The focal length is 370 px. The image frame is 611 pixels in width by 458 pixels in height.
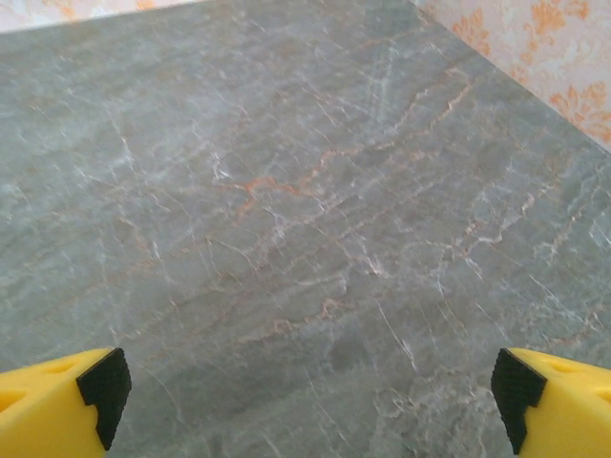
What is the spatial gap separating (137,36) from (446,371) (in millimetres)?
346

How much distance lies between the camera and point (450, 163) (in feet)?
0.72

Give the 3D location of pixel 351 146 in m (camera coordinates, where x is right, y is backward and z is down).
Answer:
(0.026, -0.228, -0.049)

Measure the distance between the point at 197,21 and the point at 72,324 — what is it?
0.29 meters

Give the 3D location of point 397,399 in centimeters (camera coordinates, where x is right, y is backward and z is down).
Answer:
(3.3, -14.0, 6.5)

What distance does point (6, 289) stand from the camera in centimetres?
17.0

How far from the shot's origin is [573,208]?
0.643 ft

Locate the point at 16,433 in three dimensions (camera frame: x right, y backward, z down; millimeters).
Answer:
(-48, -60, 34)

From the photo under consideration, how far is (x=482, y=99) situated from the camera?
0.26m

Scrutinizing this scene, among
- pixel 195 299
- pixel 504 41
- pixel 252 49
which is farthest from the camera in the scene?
pixel 504 41

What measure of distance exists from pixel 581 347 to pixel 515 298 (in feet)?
0.10

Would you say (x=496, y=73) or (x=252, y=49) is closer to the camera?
(x=496, y=73)

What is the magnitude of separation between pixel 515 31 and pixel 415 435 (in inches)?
13.24

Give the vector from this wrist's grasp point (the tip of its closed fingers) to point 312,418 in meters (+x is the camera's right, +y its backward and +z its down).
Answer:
(0.001, -0.043, 0.035)

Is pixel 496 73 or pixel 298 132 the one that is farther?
pixel 496 73

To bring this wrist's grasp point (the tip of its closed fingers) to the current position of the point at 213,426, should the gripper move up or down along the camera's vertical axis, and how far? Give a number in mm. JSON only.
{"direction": "down", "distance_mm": 38}

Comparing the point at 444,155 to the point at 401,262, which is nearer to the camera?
the point at 401,262

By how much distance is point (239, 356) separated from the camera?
150 mm

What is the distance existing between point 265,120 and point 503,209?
0.15m

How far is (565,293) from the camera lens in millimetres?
166

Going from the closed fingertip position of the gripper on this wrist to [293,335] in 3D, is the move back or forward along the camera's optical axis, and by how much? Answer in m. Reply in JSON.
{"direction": "forward", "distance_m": 0.062}

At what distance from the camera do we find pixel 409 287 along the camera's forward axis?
0.17 m

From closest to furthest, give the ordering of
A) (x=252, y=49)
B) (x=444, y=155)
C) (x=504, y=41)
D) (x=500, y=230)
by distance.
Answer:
(x=500, y=230)
(x=444, y=155)
(x=252, y=49)
(x=504, y=41)

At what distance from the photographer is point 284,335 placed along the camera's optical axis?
15.5 cm

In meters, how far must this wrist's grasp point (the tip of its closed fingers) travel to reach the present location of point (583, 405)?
0.06

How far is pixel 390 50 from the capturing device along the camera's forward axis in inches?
11.82

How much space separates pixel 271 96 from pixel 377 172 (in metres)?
0.10
